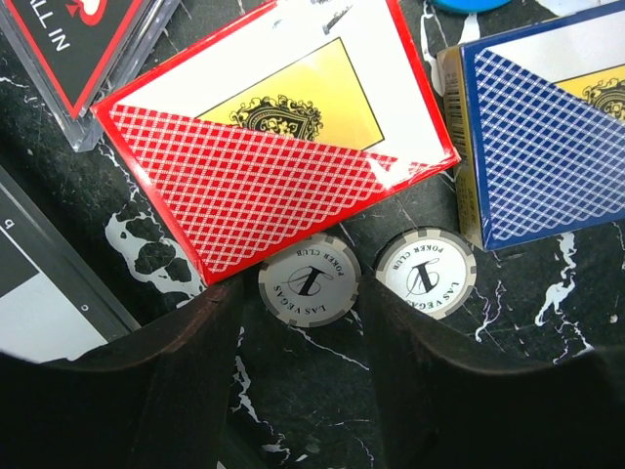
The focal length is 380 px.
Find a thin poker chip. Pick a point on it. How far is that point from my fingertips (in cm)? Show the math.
Where the fingertips would meet: pixel (300, 284), depth ≈ 14.9 cm
Thin poker chip: pixel (309, 282), depth ≈ 14.9 cm
Forward = object depth − fingertip depth = 14.9 − 14.9 = 0.0 cm
Right of the fingertips ≈ 0.3 cm
Down from the fingertips ≈ -0.1 cm
Distance = √(forward² + right² + down²) = √(0.0² + 0.3² + (-0.1)²) = 0.3 cm
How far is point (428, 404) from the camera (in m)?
0.063
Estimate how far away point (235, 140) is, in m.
0.113
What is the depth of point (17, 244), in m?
0.122
